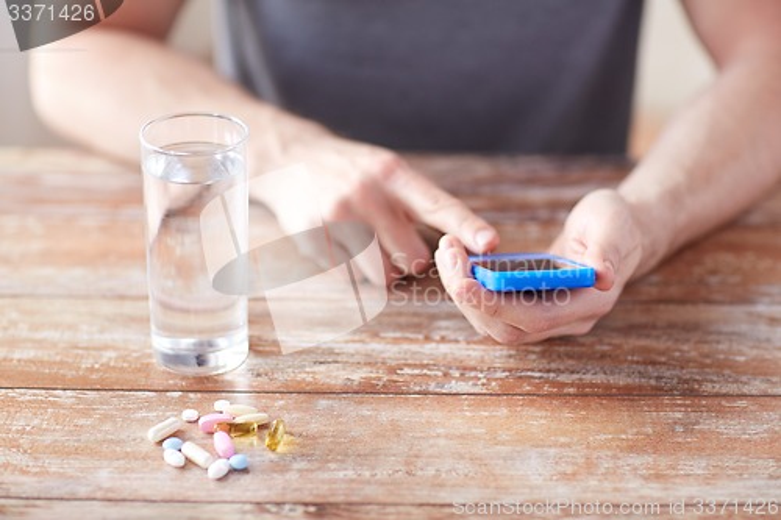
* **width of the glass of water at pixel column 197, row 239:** 5 centimetres
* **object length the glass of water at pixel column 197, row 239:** 14 centimetres
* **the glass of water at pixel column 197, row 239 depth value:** 88 centimetres
